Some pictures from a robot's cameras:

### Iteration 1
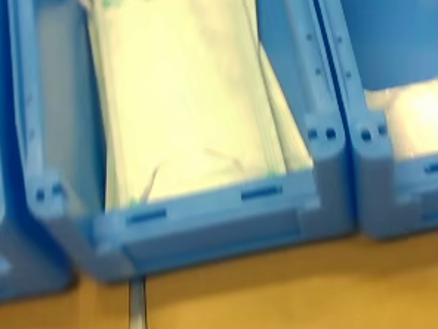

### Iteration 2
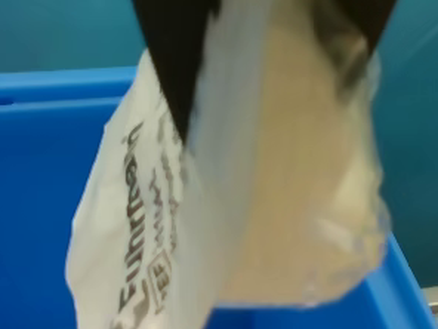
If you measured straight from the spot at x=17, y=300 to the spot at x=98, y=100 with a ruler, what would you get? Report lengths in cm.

9.8

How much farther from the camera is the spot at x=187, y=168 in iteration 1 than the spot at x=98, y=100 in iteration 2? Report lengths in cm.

21.6

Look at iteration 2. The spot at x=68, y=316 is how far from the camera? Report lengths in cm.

36.4

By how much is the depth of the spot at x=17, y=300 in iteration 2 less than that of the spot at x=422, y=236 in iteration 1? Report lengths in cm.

14.1

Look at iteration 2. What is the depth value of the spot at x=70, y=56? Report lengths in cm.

47.5

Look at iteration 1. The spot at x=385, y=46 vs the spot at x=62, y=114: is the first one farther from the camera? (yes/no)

yes

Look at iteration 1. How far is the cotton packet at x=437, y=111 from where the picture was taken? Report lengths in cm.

50.6

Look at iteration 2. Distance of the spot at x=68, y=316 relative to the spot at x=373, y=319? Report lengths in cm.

15.4

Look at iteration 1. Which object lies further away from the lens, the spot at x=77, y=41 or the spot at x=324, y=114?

spot at x=77, y=41

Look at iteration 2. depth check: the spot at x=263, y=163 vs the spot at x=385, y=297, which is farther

spot at x=385, y=297

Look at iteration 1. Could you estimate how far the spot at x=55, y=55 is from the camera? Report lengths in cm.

49.3

